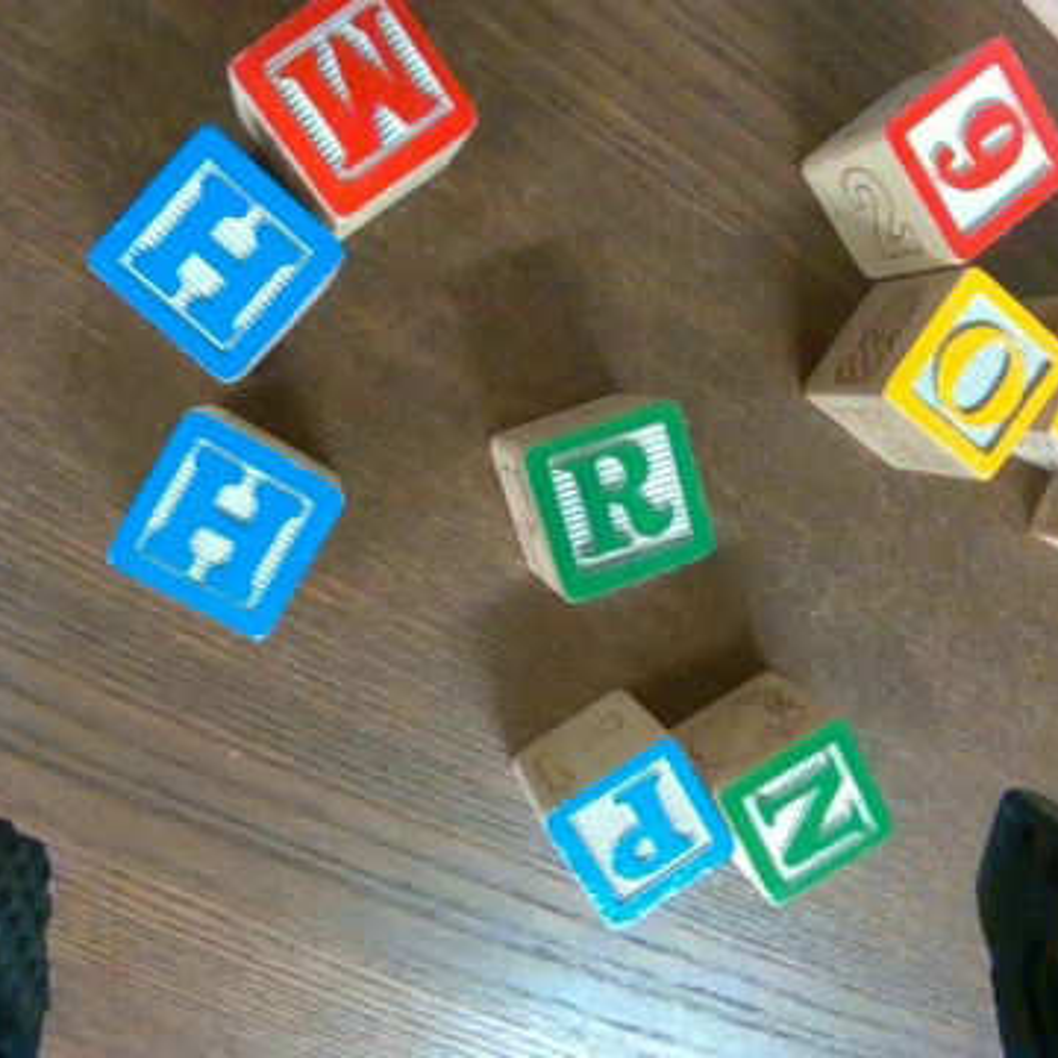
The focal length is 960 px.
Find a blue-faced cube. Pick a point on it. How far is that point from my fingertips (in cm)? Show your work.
Where the fingertips would meet: at (473, 868), depth ≈ 9.5 cm
Blue-faced cube: at (218, 254), depth ≈ 15.4 cm
Forward = object depth - fingertip depth = 15.4 - 9.5 = 5.9 cm
Right of the fingertips ≈ -4.2 cm
Down from the fingertips ≈ -7.8 cm
Distance = sqrt(forward^2 + right^2 + down^2) = sqrt(5.9^2 + (-4.2)^2 + (-7.8)^2) = 10.6 cm
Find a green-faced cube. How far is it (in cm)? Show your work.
Pixel: (780, 762)
Opposite edges: (738, 687), (830, 871)
Apparent size = sqrt((830 - 738)^2 + (871 - 687)^2) = 206 px
Real size ≈ 4.1 cm
Depth = focal length * real size / apparent size = 960 * 4.1 / 206 = 19.1 cm
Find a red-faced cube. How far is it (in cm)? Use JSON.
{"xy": [941, 166], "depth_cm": 17.4}
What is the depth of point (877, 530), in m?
0.216
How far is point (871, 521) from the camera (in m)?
0.216
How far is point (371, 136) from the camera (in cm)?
15.5
